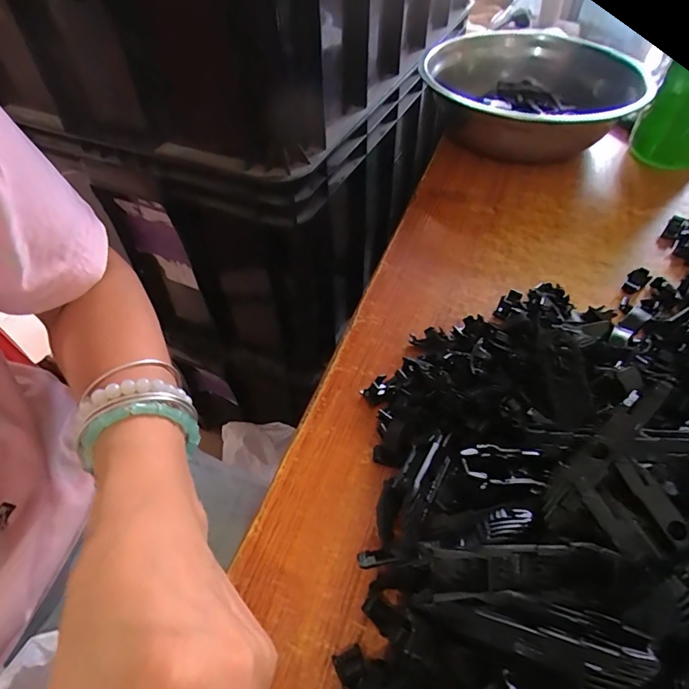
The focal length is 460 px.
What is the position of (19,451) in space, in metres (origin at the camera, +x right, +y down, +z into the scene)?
(-0.208, 0.069, 0.298)

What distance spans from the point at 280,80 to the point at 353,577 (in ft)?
1.12

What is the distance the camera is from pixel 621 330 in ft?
0.89

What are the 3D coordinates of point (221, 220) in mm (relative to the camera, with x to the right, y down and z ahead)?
(-126, -127, 477)

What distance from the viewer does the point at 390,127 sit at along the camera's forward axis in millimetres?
555

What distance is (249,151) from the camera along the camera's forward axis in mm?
393

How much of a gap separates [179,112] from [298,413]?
421 mm

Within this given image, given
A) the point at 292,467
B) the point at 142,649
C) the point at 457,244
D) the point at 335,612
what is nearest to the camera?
the point at 142,649

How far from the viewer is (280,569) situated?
208mm

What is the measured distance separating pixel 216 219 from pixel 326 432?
0.31 metres

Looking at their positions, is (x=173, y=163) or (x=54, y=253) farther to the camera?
(x=173, y=163)

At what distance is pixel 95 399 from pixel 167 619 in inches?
4.98

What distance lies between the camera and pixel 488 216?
373 mm

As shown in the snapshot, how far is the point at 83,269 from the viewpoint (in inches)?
10.86

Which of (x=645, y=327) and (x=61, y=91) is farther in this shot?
(x=61, y=91)

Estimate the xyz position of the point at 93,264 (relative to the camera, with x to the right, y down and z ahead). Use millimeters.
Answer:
(-151, -48, 280)

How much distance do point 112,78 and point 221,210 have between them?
13.6 centimetres

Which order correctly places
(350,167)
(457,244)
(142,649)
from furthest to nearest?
(350,167), (457,244), (142,649)

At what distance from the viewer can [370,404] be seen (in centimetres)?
26.3

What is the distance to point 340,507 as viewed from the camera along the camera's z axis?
0.23 m

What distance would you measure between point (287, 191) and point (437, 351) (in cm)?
21.9

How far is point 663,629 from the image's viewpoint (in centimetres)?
14.7

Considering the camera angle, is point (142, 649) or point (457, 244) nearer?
point (142, 649)
